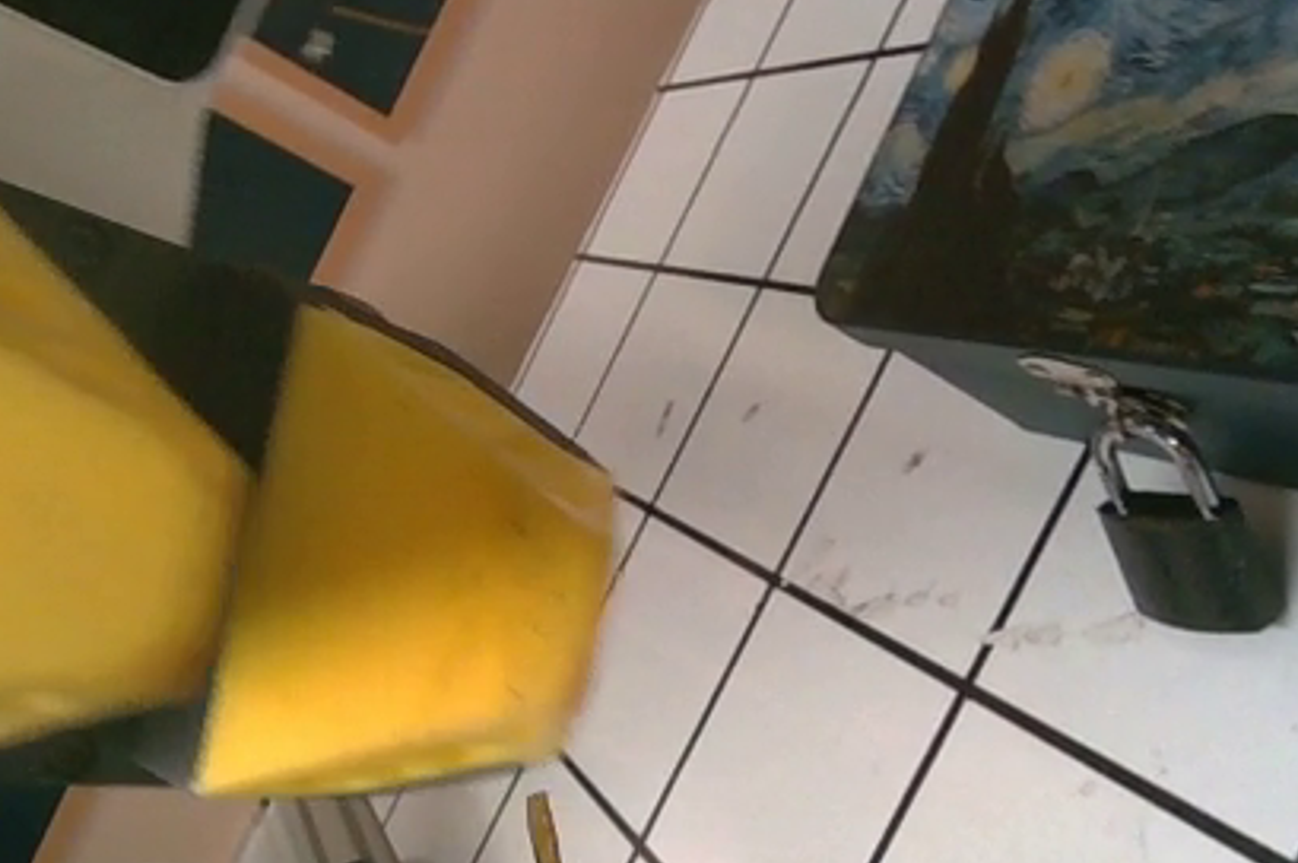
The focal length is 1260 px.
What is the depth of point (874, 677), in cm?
35.6
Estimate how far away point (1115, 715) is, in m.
0.283
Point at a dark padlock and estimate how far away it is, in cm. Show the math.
Location: (1198, 563)
Endpoints: (1101, 427), (1238, 633)
Apparent size = sqrt((1238 - 1101)^2 + (633 - 427)^2) = 247 px
Physical size ≈ 5.1 cm
Depth = focal length * physical size / apparent size = 1260 * 5.1 / 247 = 26.0 cm
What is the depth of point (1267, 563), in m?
0.263
